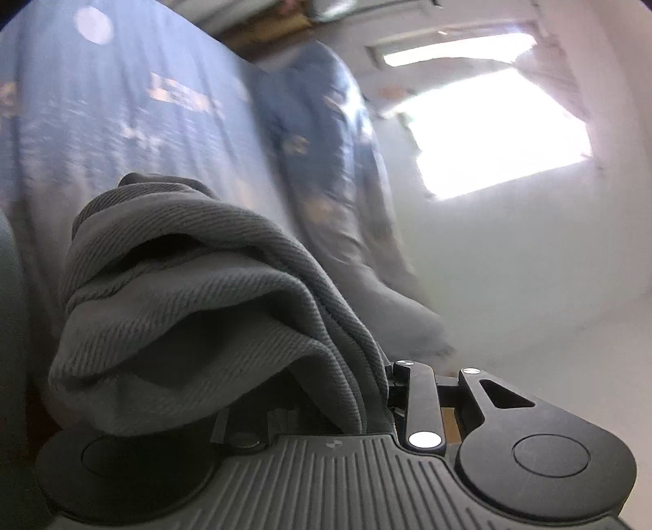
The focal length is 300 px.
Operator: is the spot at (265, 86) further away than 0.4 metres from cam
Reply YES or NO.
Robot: YES
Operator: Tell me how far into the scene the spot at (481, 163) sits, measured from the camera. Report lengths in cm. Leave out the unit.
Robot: 140.8
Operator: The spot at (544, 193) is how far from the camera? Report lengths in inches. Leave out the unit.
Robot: 52.0
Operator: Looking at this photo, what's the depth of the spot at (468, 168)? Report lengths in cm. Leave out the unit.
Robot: 142.9
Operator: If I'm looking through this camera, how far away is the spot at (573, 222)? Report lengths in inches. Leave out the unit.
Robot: 52.4
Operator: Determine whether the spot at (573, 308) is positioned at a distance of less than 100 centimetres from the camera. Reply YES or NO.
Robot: NO
